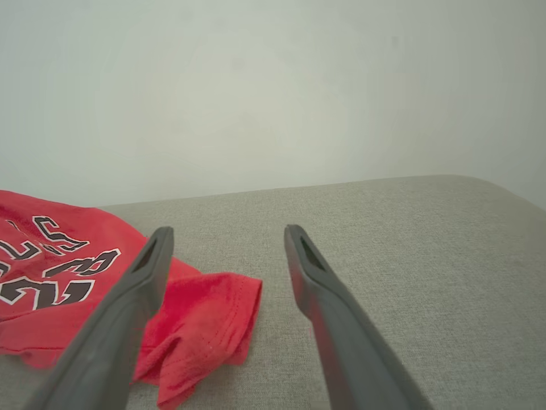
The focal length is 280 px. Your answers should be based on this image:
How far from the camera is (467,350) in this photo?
0.629 ft

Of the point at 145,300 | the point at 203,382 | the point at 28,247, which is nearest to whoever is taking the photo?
the point at 145,300

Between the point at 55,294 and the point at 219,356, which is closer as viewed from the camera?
the point at 219,356

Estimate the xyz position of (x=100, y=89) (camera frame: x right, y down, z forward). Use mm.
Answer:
(-342, -232, 530)

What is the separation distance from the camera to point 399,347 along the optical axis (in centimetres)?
19.5

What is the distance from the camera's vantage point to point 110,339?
0.188 feet

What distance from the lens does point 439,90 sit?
55.7cm

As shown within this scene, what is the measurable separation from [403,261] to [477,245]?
0.083m

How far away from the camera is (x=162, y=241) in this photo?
0.094m

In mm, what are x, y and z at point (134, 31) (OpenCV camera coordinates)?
(-251, -317, 498)

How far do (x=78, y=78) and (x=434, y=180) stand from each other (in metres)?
0.667

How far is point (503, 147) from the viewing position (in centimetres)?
59.9

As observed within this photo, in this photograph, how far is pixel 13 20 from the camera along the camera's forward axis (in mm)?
477

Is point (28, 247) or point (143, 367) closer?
point (143, 367)

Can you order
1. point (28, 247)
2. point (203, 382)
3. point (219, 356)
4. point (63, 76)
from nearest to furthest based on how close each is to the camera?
point (219, 356), point (203, 382), point (28, 247), point (63, 76)

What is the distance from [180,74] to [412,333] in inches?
21.47

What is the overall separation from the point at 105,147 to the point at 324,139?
463 millimetres

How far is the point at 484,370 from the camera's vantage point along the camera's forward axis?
179 millimetres

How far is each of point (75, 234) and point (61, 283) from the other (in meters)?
0.104

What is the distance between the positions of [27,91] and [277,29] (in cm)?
51.5

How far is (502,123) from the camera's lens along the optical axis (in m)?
0.581

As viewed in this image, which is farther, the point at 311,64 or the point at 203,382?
the point at 311,64

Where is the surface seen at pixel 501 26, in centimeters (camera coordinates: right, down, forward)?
(38.8, -30.4, 52.1)
